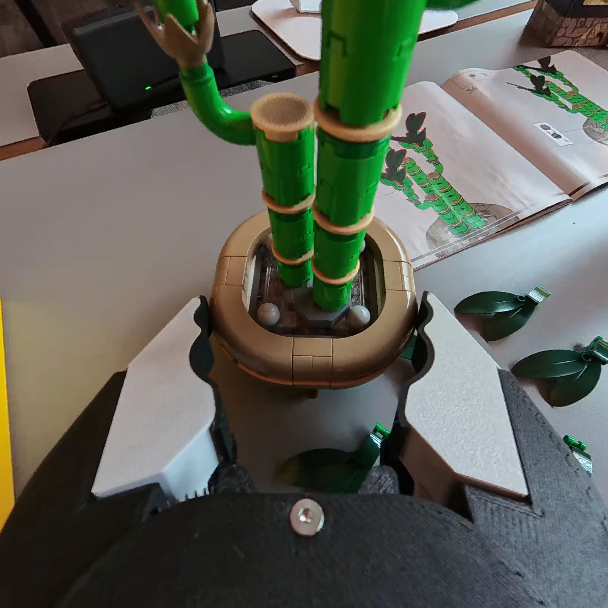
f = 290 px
<question>What distance is pixel <57, 101> from the camera at?</question>
<answer>292 millimetres.</answer>
<question>Depth-wise, which is further back, pixel <353, 188> or pixel <48, 233>?</question>
<answer>Pixel <48, 233>.</answer>
<question>i need the depth for pixel <261, 117></question>
<answer>73 millimetres.</answer>
<question>Would you say pixel <473, 98> is behind pixel <31, 47>, depth-wise, from the camera's view? True or false?</question>
<answer>False.</answer>
<question>How far away from the viewer does pixel <1, 176> sit?</question>
<answer>246 millimetres.</answer>
